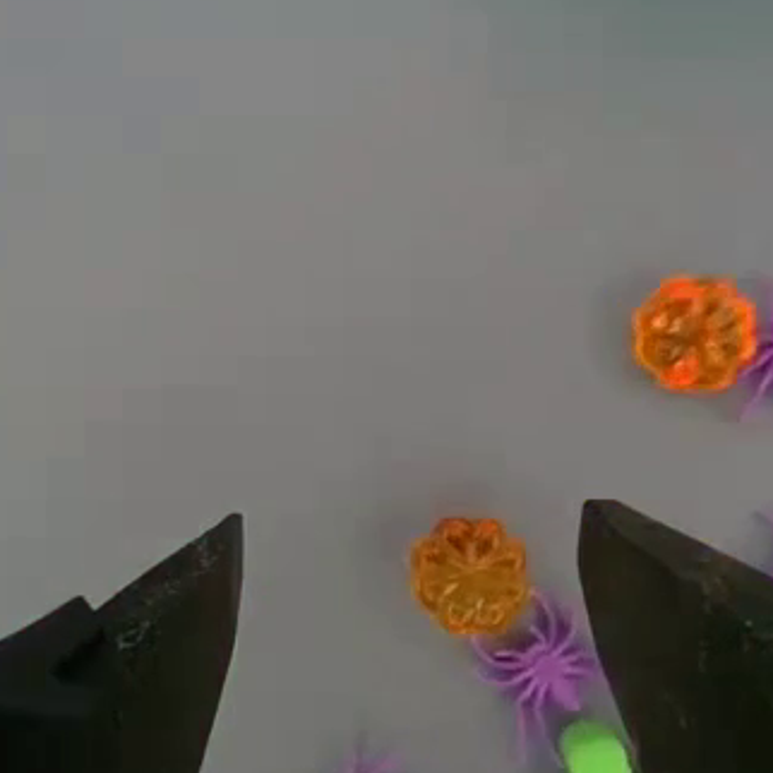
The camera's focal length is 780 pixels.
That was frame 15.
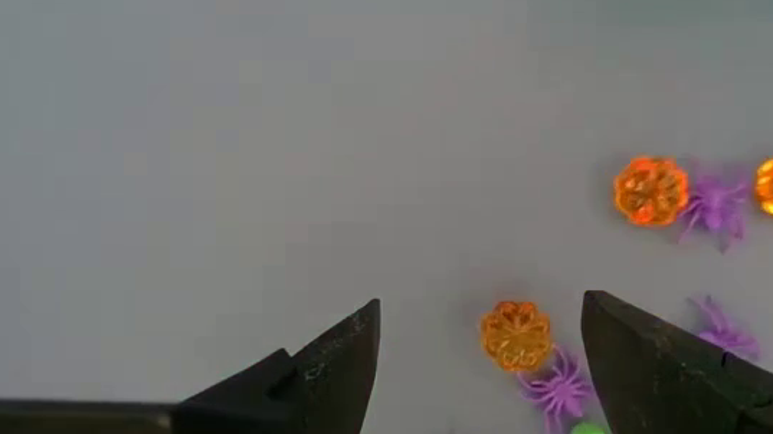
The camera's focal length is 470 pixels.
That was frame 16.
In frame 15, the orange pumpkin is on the right.
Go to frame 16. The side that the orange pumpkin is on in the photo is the right.
